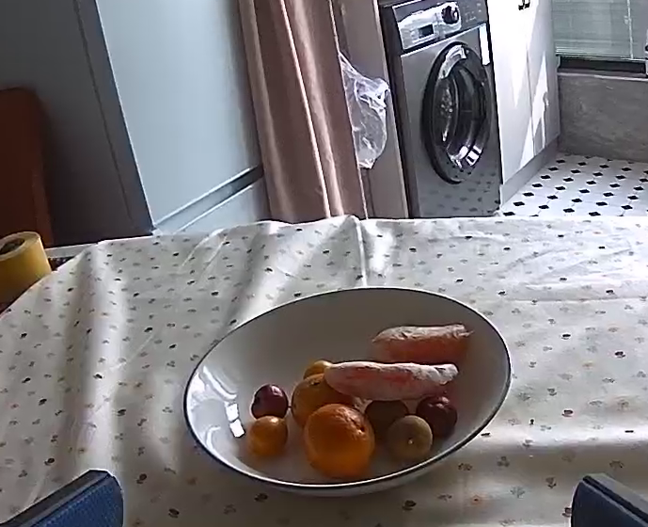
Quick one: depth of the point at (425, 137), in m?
From the lens, the point at (425, 137) is about 1.960 m away.
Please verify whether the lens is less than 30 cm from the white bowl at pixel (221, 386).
No.
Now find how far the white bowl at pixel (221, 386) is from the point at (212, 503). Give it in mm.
As the crow flies, the point at (212, 503) to the white bowl at pixel (221, 386) is 90 mm.
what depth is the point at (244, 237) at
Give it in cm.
The point at (244, 237) is at a depth of 74.7 cm.
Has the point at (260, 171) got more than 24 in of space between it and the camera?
Yes.
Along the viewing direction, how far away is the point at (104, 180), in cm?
From the viewpoint of this photo, the point at (104, 180) is 125.2 cm away.
